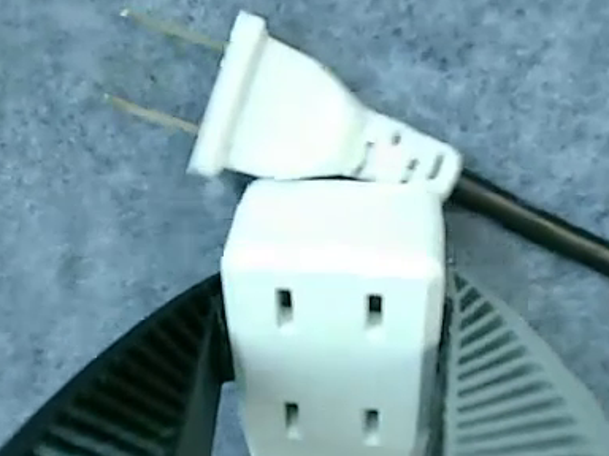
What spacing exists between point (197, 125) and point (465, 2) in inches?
1.87

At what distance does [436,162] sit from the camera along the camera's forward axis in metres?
0.11

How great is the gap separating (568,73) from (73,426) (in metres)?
0.09

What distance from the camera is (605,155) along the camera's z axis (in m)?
0.11

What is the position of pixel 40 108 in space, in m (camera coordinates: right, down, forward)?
(-0.046, -0.021, 0.124)

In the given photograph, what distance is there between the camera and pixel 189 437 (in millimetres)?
97

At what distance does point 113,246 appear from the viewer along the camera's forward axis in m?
0.13

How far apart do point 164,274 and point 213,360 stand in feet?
0.09

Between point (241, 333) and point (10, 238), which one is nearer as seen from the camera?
point (241, 333)

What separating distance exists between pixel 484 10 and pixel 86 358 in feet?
0.33

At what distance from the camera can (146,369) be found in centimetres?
10.2

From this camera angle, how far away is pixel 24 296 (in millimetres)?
141

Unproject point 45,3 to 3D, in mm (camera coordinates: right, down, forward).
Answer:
(-42, -37, 116)

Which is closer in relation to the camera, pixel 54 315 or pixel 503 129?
pixel 503 129

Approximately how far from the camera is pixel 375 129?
11.1 cm

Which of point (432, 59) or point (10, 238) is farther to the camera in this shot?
point (10, 238)

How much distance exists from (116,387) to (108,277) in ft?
0.14

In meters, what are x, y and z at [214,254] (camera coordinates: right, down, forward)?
(-0.016, 0.005, 0.131)

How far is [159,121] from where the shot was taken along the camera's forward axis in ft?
0.40

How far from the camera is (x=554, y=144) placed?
112mm

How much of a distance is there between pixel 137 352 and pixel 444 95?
0.199 ft
